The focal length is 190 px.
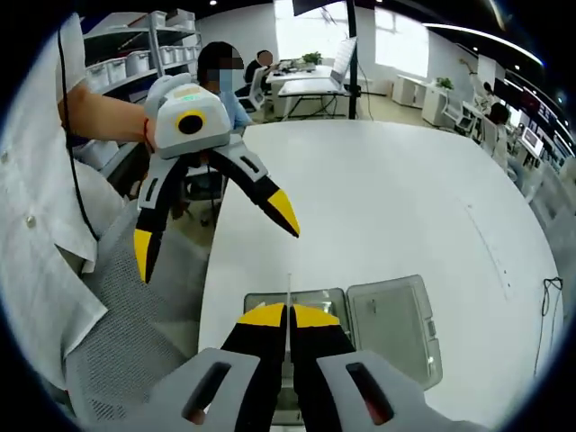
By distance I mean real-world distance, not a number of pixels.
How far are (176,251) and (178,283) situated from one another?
4.9 cm

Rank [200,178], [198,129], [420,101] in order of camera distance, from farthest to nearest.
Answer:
[420,101]
[200,178]
[198,129]

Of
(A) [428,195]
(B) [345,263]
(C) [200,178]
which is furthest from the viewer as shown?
(C) [200,178]

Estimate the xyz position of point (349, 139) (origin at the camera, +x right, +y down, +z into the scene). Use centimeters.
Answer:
(18.5, -24.4, 52.2)

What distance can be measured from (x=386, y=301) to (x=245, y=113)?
1.069 m

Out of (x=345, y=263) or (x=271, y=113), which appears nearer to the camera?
(x=345, y=263)

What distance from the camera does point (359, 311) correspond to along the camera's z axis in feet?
0.642

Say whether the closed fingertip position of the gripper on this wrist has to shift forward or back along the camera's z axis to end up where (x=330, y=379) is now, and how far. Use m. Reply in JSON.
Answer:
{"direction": "back", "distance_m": 0.082}

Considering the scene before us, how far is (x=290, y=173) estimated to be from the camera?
16.82 inches

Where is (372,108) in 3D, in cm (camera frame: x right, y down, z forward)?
(156.2, -209.2, 287.7)

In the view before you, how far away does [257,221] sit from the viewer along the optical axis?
13.33 inches

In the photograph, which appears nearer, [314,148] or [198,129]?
[198,129]

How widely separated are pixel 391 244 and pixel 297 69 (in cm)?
282.4

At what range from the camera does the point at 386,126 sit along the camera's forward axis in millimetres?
602

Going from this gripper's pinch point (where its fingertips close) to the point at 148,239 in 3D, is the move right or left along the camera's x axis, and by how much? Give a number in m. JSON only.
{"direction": "left", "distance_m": 0.130}

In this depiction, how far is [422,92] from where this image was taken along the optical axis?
2.730 m

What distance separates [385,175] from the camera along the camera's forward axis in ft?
1.322

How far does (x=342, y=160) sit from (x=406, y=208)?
7.87 inches

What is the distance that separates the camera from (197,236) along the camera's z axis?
116.1 cm

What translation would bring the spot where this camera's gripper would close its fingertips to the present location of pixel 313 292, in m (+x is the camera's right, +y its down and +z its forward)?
(0.024, 0.020, 0.079)

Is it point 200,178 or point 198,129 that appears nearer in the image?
point 198,129

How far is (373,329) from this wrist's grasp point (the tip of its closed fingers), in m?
0.130

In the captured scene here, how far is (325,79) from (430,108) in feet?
10.306

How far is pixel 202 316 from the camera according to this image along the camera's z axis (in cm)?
23.0

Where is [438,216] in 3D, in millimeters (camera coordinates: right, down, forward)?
(315, -8, 309)

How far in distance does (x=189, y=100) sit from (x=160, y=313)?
0.258 m

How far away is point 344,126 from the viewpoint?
59.4cm
